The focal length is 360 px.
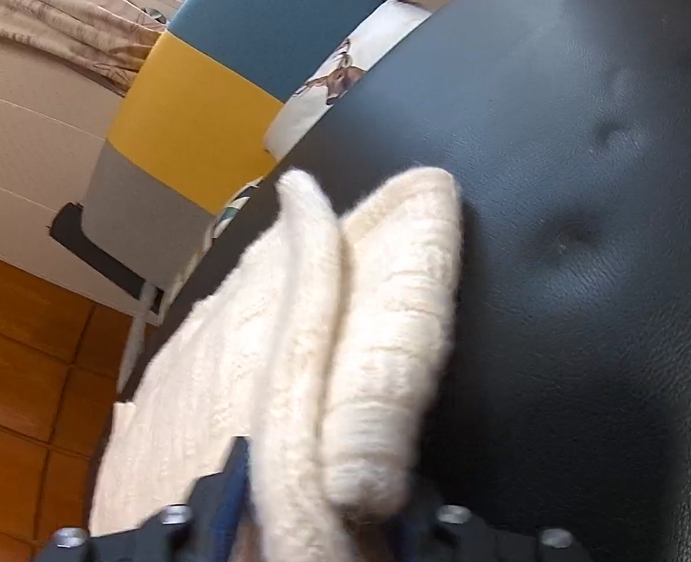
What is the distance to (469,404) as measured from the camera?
0.375 feet

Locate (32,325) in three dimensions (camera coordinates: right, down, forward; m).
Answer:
(-1.399, 0.123, 1.175)

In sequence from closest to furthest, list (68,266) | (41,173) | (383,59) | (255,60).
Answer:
1. (383,59)
2. (255,60)
3. (41,173)
4. (68,266)

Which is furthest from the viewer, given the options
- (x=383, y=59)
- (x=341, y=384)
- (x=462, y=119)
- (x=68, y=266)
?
(x=68, y=266)

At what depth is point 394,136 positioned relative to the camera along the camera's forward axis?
0.243 m

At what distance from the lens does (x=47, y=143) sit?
3.191 feet

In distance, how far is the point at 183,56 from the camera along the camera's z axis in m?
0.751

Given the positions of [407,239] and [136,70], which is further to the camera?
[136,70]

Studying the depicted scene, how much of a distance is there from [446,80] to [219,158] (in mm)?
826

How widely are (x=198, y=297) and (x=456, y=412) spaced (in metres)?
0.385

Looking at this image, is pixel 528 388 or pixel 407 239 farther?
pixel 407 239

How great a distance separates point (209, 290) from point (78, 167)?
3.920ft

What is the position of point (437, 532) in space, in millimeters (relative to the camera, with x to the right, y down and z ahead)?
(22, 54, 64)

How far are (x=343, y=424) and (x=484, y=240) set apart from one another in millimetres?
99

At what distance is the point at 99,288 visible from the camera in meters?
1.467

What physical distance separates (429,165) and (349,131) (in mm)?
137

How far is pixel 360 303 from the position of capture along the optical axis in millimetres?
115

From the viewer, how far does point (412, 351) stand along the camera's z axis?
0.304 feet

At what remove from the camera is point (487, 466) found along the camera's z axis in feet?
0.320

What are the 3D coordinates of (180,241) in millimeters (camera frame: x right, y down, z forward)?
(-517, -140, 1064)

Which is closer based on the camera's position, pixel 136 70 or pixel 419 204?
pixel 419 204

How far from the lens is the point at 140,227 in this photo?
103.3 cm

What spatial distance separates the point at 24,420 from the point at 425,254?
156.1 cm
